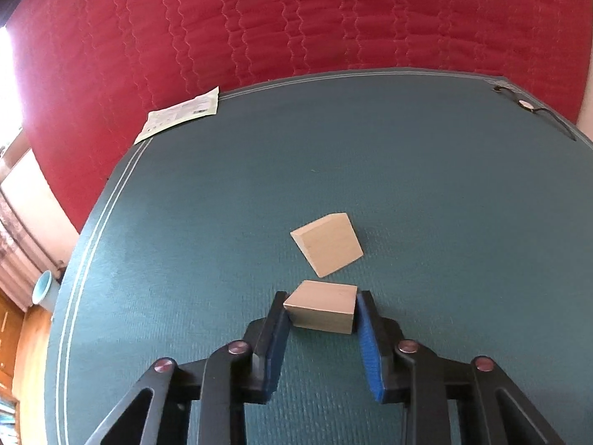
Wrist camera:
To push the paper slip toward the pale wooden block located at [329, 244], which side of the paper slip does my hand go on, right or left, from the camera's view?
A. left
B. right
A
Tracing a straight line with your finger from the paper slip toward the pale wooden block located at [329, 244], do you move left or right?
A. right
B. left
A
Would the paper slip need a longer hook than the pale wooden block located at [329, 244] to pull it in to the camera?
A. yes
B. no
A
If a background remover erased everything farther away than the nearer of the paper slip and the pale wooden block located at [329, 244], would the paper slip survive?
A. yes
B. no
B
